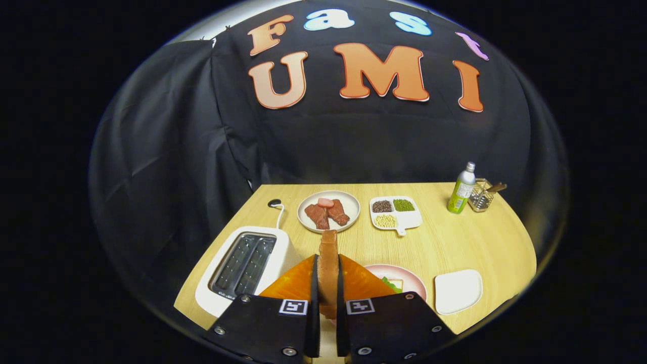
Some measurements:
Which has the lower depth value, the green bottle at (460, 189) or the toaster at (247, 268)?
The nearer one is the toaster.

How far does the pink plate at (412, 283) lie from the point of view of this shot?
Approximately 9.8 in.

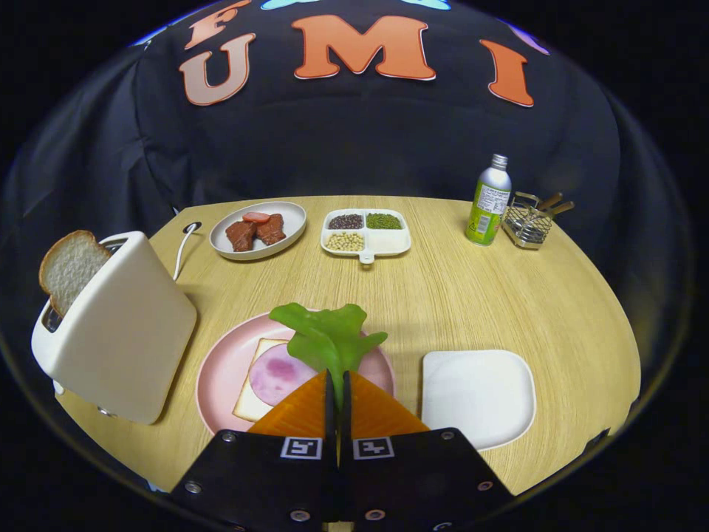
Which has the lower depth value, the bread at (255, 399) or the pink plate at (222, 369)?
The nearer one is the bread.

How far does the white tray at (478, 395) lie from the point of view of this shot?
Approximately 7.5 in.

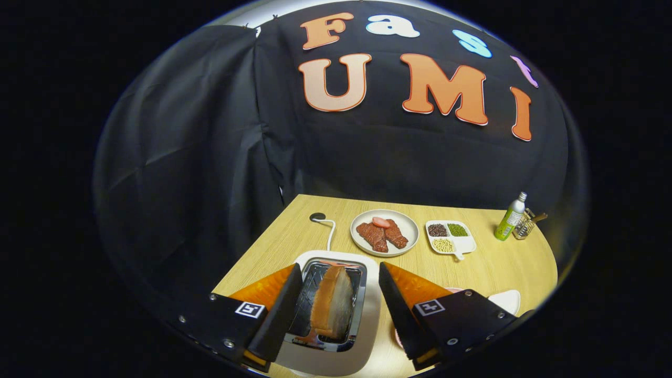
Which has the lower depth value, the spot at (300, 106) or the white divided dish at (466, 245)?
The nearer one is the white divided dish at (466, 245).

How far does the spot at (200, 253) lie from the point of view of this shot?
Approximately 21.3 in.

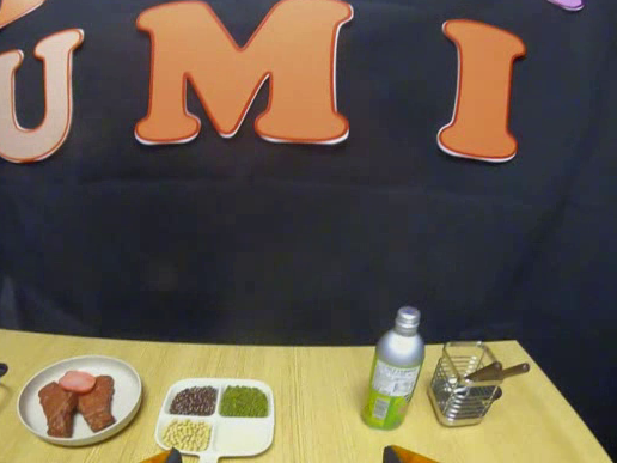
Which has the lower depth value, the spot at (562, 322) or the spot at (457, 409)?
The nearer one is the spot at (457, 409).

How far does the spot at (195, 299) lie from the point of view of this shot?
Approximately 28.9 in.

